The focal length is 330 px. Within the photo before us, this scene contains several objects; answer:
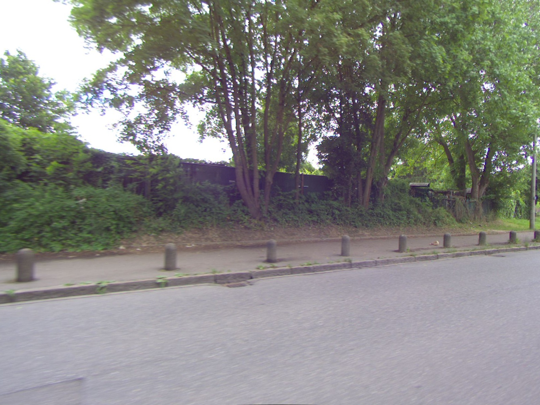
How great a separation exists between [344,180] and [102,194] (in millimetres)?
11014

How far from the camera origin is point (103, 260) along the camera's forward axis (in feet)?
24.8

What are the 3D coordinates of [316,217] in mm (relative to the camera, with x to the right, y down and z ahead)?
(2024, 612, 14256)

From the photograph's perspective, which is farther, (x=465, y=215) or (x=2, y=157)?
(x=465, y=215)

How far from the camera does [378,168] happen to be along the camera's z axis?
1724cm

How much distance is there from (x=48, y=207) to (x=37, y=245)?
3.21ft

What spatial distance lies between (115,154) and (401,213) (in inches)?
534

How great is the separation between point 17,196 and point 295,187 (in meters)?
9.23

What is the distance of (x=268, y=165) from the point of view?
13.2 meters

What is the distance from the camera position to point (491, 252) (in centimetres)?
1187

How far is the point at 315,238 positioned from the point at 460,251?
5058mm

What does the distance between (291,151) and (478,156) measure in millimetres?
18103

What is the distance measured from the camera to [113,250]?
8716 mm

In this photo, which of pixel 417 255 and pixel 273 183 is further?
pixel 273 183

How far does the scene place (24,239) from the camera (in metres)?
8.65

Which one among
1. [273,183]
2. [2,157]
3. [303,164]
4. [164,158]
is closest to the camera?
[2,157]

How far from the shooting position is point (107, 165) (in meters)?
11.3

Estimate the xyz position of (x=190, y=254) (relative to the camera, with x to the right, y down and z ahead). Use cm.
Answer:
(-203, 129, 857)

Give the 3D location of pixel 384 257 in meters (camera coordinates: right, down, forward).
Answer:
(3.29, 1.50, 9.40)

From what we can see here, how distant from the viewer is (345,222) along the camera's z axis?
15017mm

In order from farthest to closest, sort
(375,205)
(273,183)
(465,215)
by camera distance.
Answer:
(465,215)
(375,205)
(273,183)

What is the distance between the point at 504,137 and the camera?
65.1ft

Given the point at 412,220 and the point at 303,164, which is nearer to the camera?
the point at 412,220
